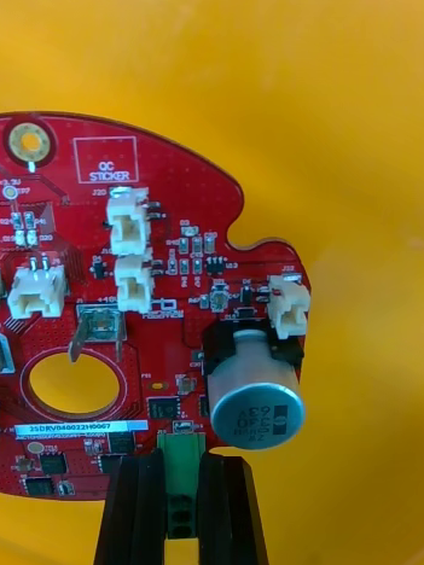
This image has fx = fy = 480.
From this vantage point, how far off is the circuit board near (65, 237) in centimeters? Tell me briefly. 9.4 cm or so.
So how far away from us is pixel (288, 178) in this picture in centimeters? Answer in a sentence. It's about 12.5 cm away.
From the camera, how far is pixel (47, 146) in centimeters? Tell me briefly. Somewhere near 8.5 cm.
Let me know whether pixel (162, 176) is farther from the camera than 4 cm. yep
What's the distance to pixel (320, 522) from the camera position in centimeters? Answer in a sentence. The depth is 18.7 cm.
